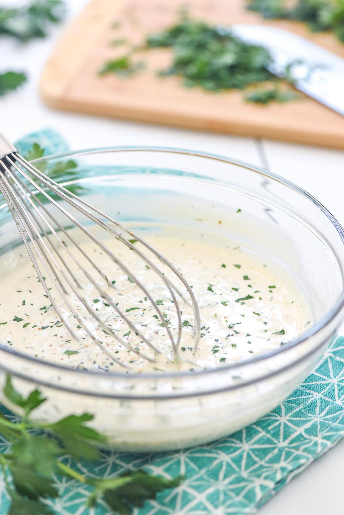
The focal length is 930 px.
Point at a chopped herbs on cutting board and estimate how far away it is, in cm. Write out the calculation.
Position in the image: (210, 62)
Opposite edges: (107, 60), (298, 96)
Apparent size = √((298 - 107)² + (96 - 60)²) = 194 px
Real size ≈ 16.0 cm
Depth = focal length × real size / apparent size = 930 × 16.0 / 194 = 76.7 cm
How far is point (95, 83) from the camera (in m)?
0.76
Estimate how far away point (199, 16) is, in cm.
85.6
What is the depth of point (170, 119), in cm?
72.4
